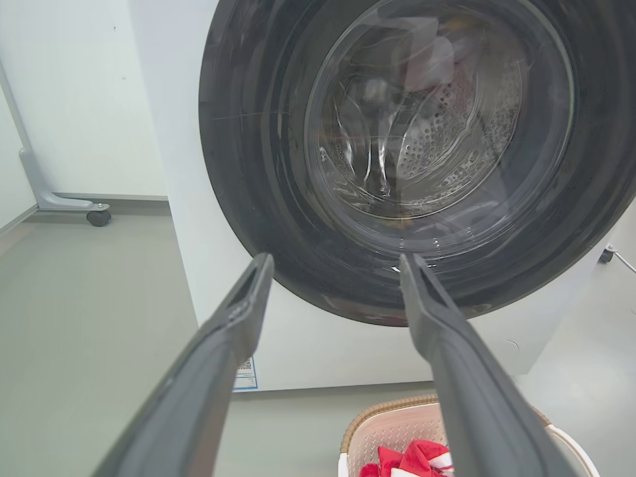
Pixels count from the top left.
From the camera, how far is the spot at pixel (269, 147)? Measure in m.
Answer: 0.339 m
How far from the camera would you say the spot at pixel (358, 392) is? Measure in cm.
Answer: 59.5 cm
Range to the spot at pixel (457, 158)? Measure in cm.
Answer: 41.7 cm
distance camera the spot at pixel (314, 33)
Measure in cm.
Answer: 29.2 cm
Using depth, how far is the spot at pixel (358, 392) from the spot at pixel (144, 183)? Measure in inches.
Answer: 32.6 in
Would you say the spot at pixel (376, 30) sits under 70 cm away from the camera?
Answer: yep
